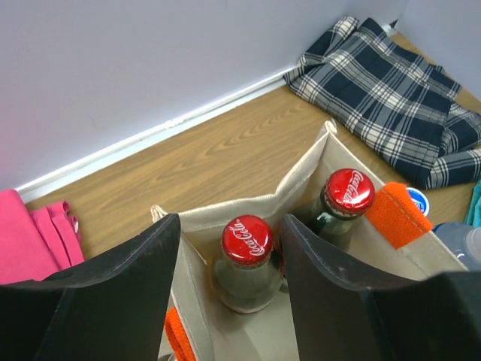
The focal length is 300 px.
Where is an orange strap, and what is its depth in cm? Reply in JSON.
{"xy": [393, 214], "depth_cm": 19.6}
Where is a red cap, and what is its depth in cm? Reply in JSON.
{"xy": [248, 235], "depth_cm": 15.2}
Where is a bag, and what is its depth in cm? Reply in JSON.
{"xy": [199, 312], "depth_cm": 18.1}
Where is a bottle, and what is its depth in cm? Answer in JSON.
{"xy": [246, 277], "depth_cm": 20.7}
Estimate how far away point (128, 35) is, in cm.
37.6
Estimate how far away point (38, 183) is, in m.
0.48
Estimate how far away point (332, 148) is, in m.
0.21
